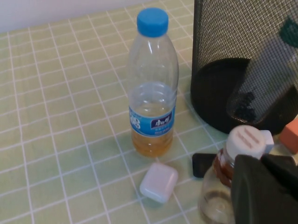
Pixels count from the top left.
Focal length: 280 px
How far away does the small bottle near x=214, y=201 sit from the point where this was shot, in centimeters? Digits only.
32.5
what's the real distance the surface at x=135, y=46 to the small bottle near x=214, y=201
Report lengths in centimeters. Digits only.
19.6
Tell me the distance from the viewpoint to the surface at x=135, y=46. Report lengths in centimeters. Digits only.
30.5
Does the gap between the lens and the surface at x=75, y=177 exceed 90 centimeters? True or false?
False.
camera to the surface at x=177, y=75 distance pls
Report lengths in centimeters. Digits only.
33.3
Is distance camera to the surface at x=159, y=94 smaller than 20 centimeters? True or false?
False.
